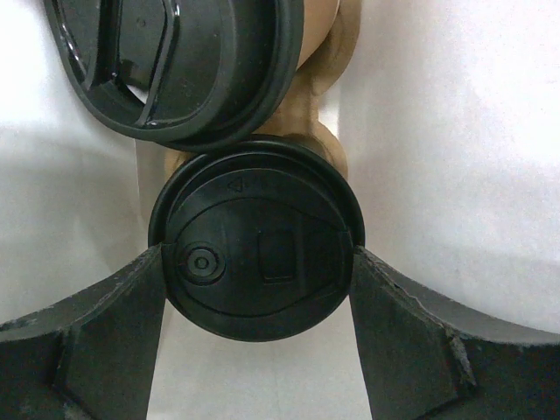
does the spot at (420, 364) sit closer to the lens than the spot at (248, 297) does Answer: Yes
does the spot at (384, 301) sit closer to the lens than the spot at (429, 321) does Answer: No
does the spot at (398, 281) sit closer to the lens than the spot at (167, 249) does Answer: Yes
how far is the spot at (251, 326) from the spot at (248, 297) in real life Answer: roughly 12 mm
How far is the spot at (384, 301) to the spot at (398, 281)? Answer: 7 mm
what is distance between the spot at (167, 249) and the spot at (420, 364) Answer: roughly 93 mm
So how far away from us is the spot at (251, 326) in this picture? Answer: It's about 146 mm away.
